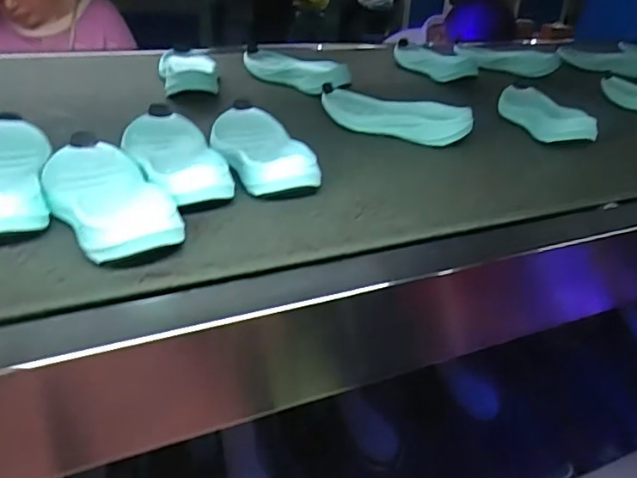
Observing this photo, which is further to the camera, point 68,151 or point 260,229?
point 68,151

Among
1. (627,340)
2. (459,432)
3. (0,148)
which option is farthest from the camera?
(627,340)

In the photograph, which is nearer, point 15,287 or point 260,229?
point 15,287

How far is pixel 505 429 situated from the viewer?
83.3cm

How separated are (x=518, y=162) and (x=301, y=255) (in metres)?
0.330

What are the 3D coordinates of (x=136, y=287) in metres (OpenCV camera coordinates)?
(-0.127, 0.034, 0.396)

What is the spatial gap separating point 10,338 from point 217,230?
0.166 metres

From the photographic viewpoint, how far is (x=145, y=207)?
1.393ft

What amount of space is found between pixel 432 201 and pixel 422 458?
437mm

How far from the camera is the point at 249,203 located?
1.659ft

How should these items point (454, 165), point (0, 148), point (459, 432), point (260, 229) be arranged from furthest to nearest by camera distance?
point (459, 432) > point (454, 165) > point (0, 148) > point (260, 229)

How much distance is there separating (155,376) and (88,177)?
30.1cm

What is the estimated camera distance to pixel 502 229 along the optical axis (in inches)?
19.15

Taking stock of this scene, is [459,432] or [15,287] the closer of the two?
[15,287]

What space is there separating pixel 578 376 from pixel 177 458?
2.171 feet

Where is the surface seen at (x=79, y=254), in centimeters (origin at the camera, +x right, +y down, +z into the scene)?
(-17.5, 1.2, 41.8)

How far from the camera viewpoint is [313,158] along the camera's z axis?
51.9 cm

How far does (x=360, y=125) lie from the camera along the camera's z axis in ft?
2.249

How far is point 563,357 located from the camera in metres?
0.929

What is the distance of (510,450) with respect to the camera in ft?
2.671

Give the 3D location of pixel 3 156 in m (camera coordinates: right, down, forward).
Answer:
(-0.287, -0.076, 0.523)

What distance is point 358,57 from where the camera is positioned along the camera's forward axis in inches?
42.72

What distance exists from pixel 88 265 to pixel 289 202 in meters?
0.179
